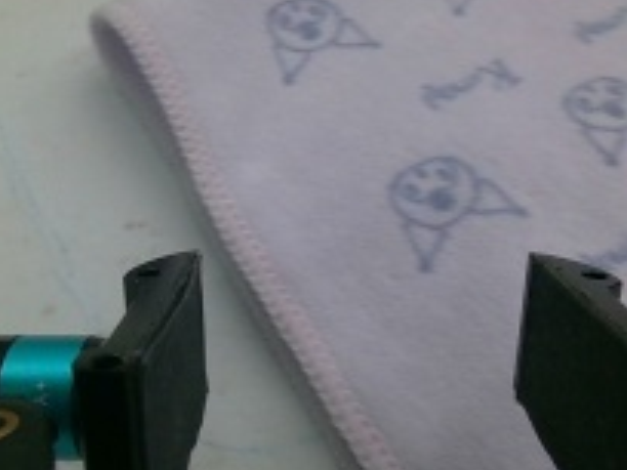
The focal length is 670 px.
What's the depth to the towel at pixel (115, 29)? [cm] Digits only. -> 16.9
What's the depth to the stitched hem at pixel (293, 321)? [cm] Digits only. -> 14.1
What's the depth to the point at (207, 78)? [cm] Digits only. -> 16.8
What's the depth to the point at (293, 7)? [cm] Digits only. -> 18.5
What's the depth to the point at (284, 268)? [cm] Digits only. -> 14.7
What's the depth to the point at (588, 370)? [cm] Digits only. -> 8.3
